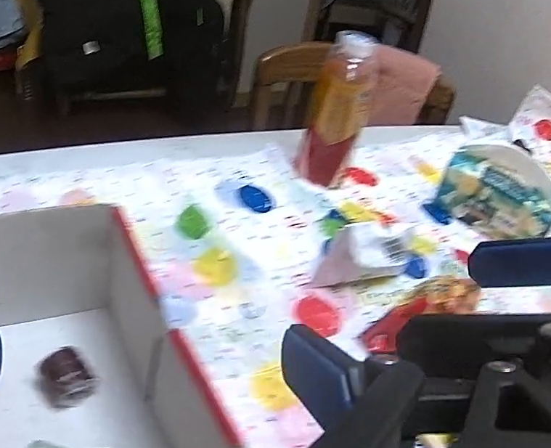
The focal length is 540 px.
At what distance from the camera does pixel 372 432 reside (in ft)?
0.254

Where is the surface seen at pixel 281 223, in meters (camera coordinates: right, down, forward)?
(0.006, -0.001, 0.578)

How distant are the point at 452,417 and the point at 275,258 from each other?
43.8 cm

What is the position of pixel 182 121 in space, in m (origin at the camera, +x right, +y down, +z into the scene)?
(-0.356, -0.399, 2.069)

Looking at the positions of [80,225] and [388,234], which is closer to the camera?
[80,225]

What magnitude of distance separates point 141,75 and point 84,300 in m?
1.697

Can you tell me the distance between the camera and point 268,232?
56.1cm

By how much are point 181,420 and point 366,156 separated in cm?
50.9

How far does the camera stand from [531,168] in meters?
0.611

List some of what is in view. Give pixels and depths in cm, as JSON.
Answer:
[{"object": "box", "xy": [125, 263], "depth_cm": 36.2}]

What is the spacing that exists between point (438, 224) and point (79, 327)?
0.440 meters

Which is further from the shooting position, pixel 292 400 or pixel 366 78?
pixel 366 78

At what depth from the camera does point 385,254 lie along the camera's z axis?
543mm

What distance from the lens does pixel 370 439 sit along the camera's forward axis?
0.246ft

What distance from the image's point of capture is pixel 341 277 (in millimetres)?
505

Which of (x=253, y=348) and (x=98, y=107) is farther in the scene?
(x=98, y=107)

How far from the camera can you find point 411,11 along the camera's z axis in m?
3.180

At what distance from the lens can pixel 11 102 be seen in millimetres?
2020
